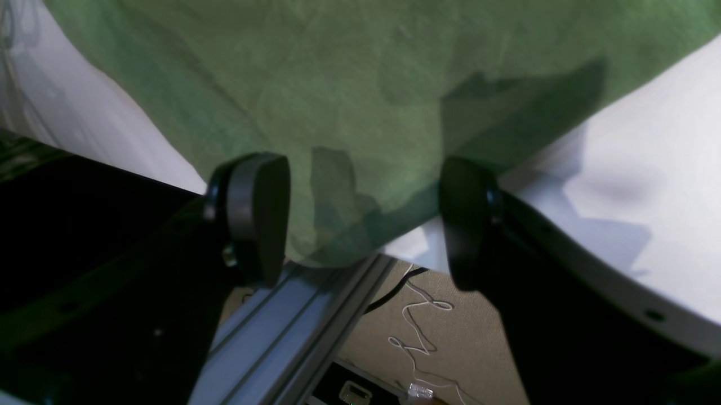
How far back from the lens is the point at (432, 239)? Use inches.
5.8
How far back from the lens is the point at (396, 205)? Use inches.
5.6
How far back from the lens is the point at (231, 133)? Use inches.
6.9
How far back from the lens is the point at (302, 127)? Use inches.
6.1
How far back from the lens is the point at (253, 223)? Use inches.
3.1
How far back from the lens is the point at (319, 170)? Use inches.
6.3
